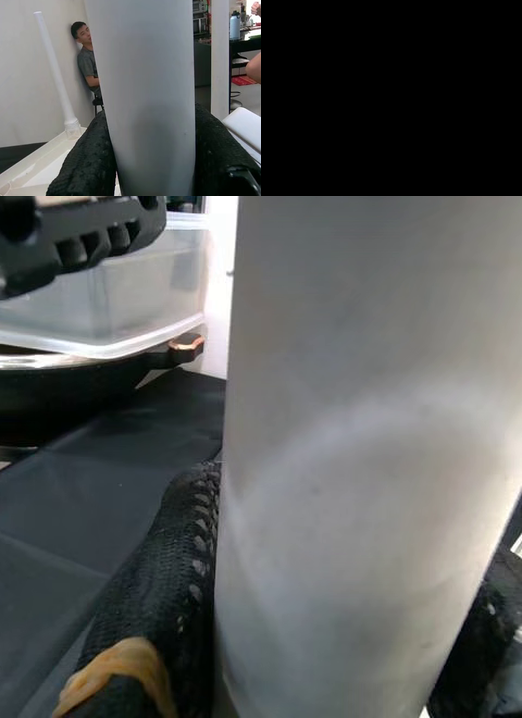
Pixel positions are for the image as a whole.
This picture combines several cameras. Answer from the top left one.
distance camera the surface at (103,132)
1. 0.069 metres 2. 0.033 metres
1. 0.069 metres
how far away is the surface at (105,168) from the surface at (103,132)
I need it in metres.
0.013 metres.
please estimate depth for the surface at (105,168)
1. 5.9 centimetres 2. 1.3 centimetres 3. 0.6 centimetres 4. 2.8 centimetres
1. 5.9 centimetres
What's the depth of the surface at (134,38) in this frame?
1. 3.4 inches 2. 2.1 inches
2. 2.1 inches
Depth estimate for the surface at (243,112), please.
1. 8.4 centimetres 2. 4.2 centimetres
1. 8.4 centimetres
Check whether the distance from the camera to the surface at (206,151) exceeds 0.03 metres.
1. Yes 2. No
1. Yes
